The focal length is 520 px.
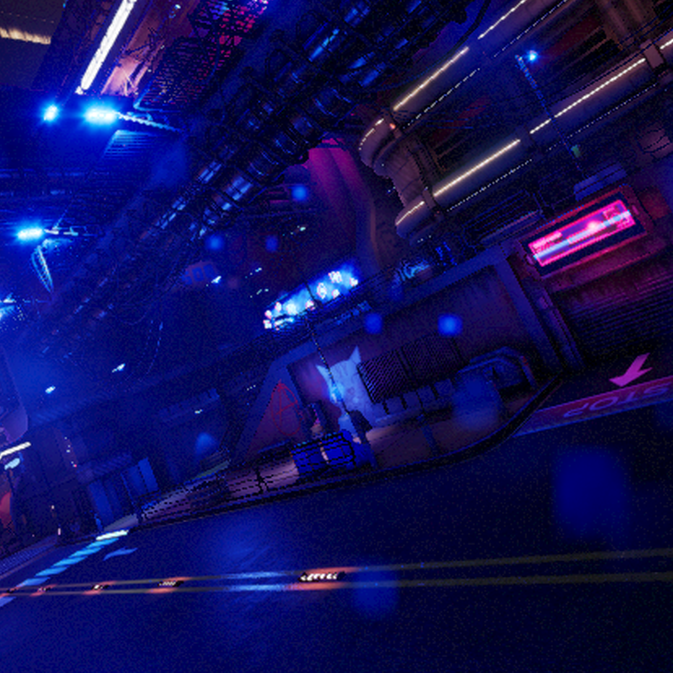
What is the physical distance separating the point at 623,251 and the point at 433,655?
1344cm

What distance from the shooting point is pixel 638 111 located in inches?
766

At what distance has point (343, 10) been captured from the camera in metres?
12.9

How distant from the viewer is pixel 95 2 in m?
48.7

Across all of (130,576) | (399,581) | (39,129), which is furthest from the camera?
(39,129)

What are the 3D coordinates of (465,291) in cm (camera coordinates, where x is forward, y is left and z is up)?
(1941, -475, 177)

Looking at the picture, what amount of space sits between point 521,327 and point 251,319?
30.2 m

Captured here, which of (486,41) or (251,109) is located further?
(486,41)

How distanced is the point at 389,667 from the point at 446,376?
1426 centimetres

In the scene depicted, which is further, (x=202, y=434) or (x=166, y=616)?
(x=202, y=434)

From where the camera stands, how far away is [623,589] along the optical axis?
20.4ft

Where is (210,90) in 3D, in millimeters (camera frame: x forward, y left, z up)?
(15087, 3894, 7625)

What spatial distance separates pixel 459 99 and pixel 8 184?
2166 centimetres

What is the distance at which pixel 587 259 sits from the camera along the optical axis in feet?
52.9

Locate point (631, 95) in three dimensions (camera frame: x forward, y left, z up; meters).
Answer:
(18.92, -10.96, 9.07)

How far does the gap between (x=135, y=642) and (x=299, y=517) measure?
202 inches

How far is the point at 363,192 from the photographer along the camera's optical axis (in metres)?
38.5

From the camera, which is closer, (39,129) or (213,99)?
(213,99)

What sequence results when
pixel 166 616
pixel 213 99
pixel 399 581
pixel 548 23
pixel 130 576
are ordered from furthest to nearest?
pixel 548 23 → pixel 130 576 → pixel 213 99 → pixel 166 616 → pixel 399 581

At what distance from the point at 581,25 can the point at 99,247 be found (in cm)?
2209

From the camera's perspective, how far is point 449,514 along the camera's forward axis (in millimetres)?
10566

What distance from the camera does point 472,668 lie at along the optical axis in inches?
239

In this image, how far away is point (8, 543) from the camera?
55.1 metres
